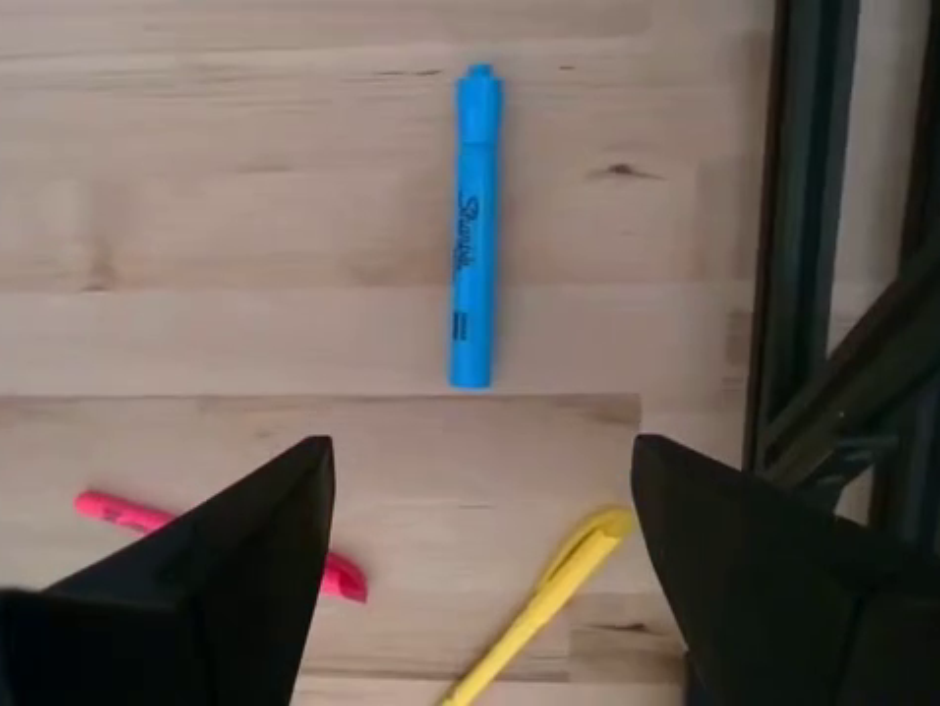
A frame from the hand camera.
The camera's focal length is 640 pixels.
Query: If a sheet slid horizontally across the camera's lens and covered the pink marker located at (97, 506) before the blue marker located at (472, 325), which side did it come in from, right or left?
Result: Left.
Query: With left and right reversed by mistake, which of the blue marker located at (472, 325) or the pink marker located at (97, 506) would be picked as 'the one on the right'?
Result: The pink marker.
